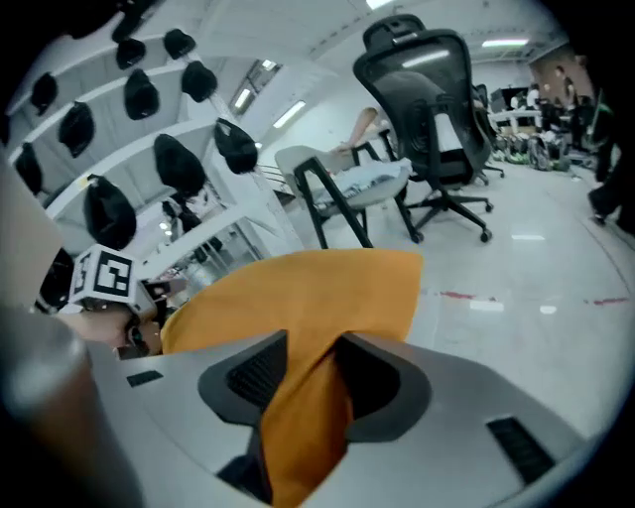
Tell me how far it is between the spot at pixel (194, 156) and the spot at pixel (185, 251). Give it in millimeters. A rough figure will do. Tell me briefly.
About 318 millimeters.
What's the additional depth of the spot at pixel (269, 249) compared with the spot at pixel (261, 183) in millimeters? A rough figure will do. Answer in a sentence.
That's about 522 millimeters.
Next, the distance between the spot at pixel (223, 205) and the spot at pixel (373, 194). Give it in millimeters. A rough figure will do. Tell me briefly.
Just about 1039 millimeters.
What is the distance between the spot at pixel (230, 201) and the spot at pixel (261, 183), measured point to point in millimeters? A rough figure will do. Answer in a sentence.
I'd say 513 millimeters.
Depth reading at the spot at pixel (194, 156) in millimeters? A rough figure will do. Tell me briefly.
Approximately 355 millimeters.
quick q: the spot at pixel (185, 251) farther from cam than the spot at pixel (230, 201)? Answer yes or no.
no
Where along the depth axis is the spot at pixel (223, 205), counting from the camera in millimeters? A rough figure will do. Answer in a sentence.
It's 999 millimeters away.
